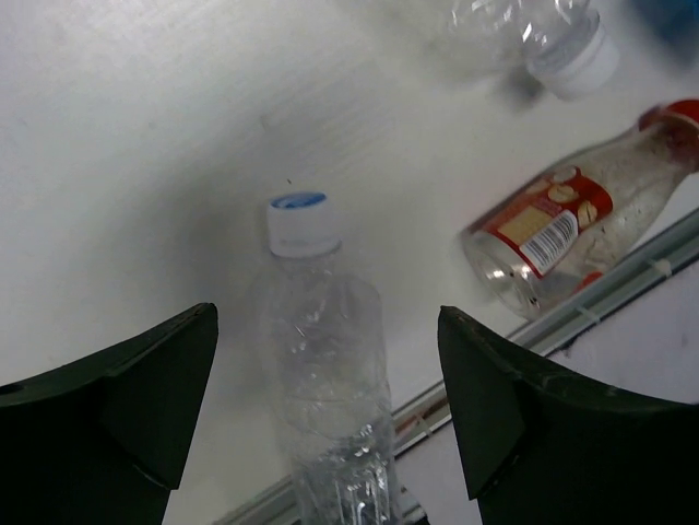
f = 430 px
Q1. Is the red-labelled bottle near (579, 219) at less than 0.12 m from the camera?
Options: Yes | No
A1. No

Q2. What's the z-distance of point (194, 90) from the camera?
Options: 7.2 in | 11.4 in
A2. 7.2 in

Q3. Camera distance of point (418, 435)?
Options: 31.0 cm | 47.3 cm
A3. 31.0 cm

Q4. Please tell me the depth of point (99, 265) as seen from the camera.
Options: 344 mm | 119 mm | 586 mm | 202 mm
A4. 202 mm

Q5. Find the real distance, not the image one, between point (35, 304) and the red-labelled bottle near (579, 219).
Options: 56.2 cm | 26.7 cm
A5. 26.7 cm

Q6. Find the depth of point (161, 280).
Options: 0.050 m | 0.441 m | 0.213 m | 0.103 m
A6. 0.213 m

